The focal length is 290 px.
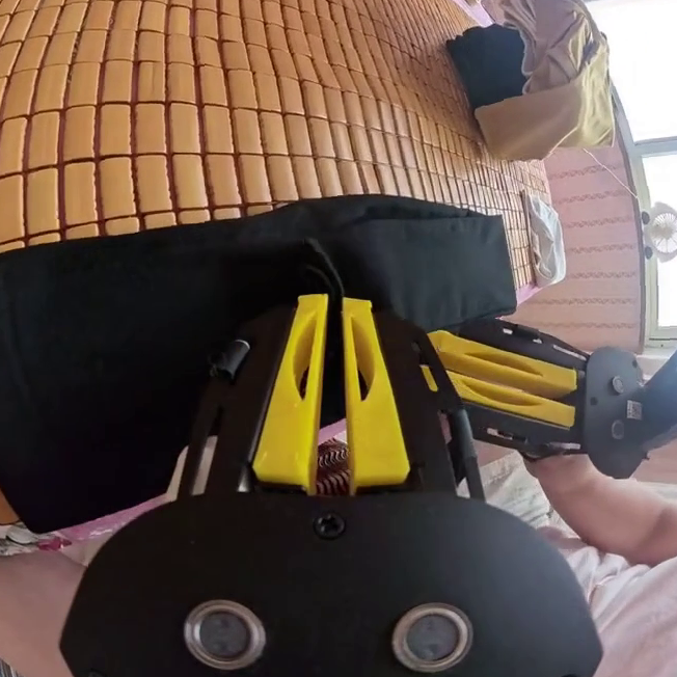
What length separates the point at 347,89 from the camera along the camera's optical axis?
24.3cm

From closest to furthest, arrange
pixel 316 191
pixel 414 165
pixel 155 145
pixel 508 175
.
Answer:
pixel 155 145, pixel 316 191, pixel 414 165, pixel 508 175

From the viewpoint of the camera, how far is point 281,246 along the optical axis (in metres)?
0.203

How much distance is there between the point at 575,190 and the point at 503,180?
1176mm

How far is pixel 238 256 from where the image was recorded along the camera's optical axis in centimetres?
18.4

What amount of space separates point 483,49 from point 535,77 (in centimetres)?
13.9

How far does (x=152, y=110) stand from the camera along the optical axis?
0.458 ft

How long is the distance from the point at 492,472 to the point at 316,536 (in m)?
0.390

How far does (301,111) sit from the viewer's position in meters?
0.217

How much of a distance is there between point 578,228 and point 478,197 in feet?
4.452

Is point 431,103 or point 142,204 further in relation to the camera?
point 431,103

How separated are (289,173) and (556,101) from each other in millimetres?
478

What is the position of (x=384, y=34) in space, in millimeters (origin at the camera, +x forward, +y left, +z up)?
(271, -68, 435)

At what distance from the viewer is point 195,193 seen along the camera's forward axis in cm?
17.4

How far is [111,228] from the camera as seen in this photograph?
0.465ft

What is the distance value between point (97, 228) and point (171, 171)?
65mm

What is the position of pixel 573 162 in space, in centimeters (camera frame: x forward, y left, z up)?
(106.3, -127.6, 88.6)

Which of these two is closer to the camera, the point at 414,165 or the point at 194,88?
the point at 194,88

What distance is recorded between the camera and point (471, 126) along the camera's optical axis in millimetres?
424

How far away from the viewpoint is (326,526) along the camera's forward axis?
2.17 inches

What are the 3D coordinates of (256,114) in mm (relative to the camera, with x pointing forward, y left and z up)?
(193, 70, 184)

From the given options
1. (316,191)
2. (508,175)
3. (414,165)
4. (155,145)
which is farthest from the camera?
(508,175)

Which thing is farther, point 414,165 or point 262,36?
point 414,165
